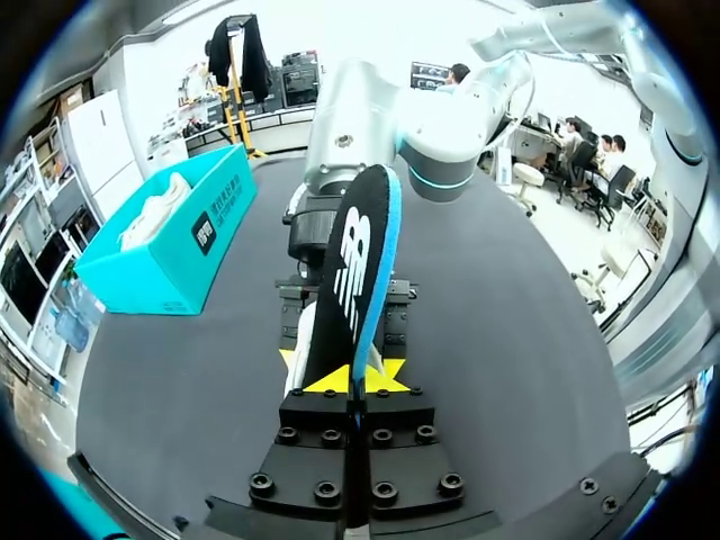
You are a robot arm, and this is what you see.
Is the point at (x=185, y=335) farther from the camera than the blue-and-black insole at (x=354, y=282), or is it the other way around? the point at (x=185, y=335)
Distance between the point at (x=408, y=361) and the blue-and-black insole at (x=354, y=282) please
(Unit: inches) ~7.3 in
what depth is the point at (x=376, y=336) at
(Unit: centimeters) ~21.2 cm
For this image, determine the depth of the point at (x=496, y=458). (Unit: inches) ~6.5 in
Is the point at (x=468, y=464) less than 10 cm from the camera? no
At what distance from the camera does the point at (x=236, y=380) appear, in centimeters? ~23.7 cm
